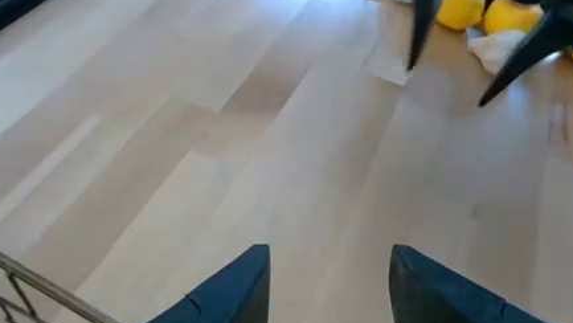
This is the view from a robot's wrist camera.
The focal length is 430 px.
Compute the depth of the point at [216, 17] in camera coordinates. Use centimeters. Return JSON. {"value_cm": 46.8}
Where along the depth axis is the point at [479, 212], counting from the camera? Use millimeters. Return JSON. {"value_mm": 344}
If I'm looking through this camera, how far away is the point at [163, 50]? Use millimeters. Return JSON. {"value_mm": 425}
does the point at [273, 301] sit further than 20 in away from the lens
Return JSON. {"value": false}
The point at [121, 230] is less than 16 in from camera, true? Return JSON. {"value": true}
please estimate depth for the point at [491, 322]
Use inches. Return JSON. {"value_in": 2.5}
